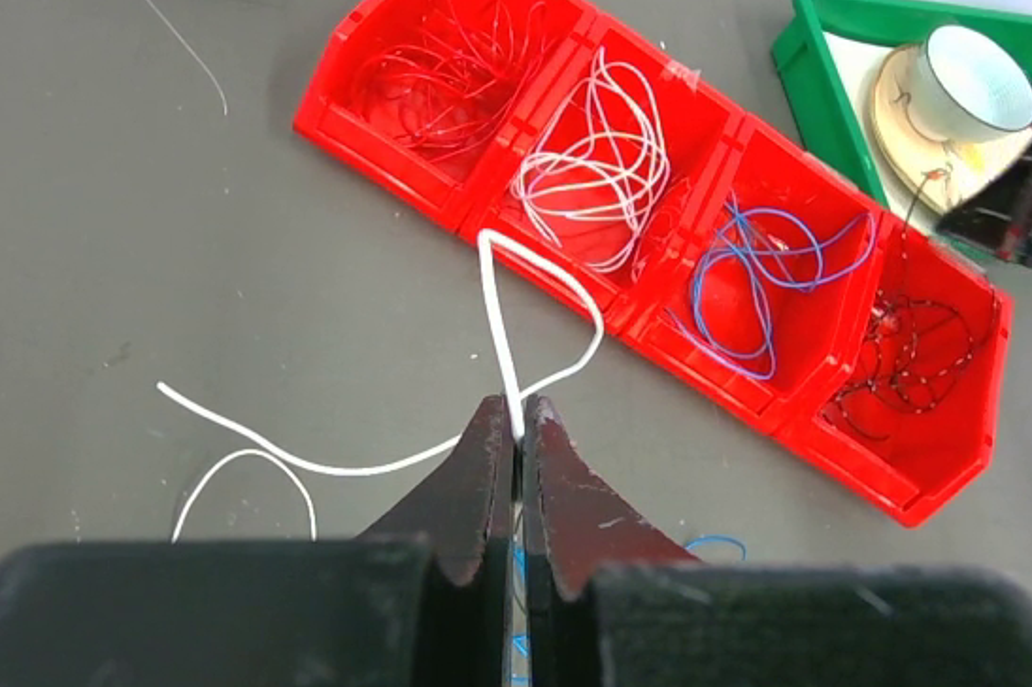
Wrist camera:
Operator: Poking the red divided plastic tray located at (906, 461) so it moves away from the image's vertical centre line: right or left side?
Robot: left
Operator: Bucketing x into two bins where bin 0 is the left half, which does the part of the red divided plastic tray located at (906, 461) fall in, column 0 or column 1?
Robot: column 1
